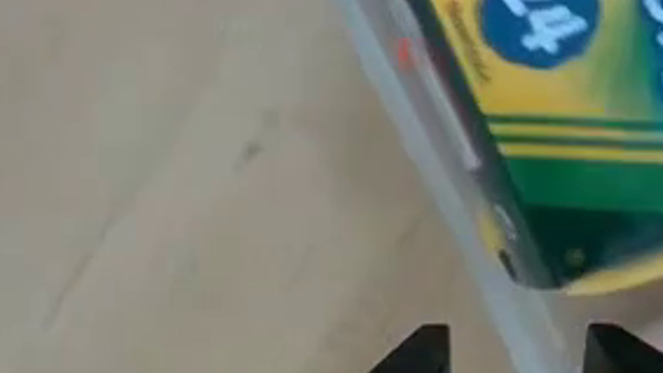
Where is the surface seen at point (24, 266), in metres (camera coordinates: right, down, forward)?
(-0.060, 0.016, 0.159)

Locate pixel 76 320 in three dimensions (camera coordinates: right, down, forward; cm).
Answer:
(-5.0, 2.7, 15.9)

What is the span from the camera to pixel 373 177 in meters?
0.15

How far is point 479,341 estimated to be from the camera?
15.3 cm

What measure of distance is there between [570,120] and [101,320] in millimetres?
104

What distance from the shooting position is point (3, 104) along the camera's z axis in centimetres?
15.8

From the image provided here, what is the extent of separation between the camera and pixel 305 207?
0.506 ft

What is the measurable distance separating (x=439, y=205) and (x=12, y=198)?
0.08 meters

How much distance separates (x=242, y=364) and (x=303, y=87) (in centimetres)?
5.7

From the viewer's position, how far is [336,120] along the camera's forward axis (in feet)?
0.50

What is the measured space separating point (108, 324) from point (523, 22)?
0.10 metres

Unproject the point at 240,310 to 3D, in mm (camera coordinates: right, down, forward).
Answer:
(-18, 25, 157)

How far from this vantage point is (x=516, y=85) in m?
0.10

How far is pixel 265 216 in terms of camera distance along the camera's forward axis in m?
0.15

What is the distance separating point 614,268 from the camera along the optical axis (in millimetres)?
103

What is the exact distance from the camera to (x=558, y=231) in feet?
0.33
